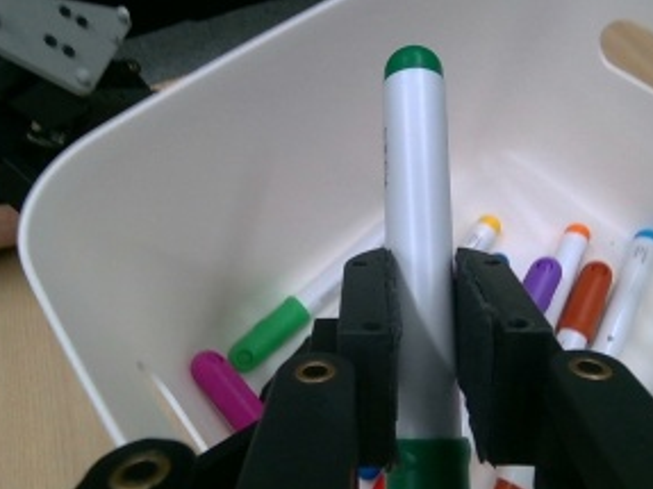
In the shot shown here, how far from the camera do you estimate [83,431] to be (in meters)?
0.263

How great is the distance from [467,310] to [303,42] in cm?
13.7

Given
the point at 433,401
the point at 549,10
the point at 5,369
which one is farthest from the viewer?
the point at 5,369

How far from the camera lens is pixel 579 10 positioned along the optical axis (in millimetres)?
235

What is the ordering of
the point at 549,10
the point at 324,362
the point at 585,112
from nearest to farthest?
the point at 324,362, the point at 549,10, the point at 585,112

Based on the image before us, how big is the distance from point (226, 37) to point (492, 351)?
4.876 ft

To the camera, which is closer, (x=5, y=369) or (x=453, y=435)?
(x=453, y=435)

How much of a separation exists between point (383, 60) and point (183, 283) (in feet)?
0.432

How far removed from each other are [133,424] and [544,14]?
258mm

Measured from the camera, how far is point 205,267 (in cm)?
22.8

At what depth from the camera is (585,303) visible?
242 mm

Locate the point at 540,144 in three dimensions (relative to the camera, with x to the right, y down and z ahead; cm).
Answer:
(13.4, -6.3, 29.7)

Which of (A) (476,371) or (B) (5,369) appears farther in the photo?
(B) (5,369)

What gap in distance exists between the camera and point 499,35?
25.5 centimetres

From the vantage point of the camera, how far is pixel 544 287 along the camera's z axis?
9.54 inches

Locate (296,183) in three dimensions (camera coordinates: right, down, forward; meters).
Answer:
(-0.013, -0.029, 0.236)

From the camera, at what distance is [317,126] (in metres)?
0.221

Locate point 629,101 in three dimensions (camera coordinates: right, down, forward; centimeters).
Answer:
(15.6, -7.4, 24.0)

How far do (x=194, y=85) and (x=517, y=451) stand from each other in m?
0.147

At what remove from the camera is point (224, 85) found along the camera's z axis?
0.177 meters

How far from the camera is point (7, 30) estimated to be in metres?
0.218

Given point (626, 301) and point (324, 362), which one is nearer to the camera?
point (324, 362)

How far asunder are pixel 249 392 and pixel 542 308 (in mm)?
150
